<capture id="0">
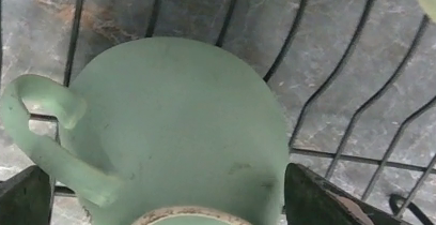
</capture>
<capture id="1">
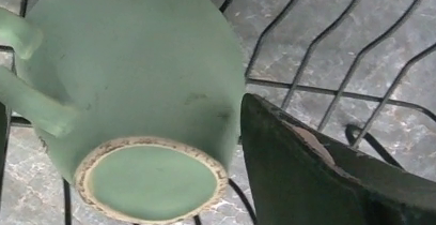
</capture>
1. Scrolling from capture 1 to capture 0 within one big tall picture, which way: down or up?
up
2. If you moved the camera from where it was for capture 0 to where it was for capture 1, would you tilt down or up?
down
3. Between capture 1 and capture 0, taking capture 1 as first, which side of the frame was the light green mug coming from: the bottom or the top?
the top
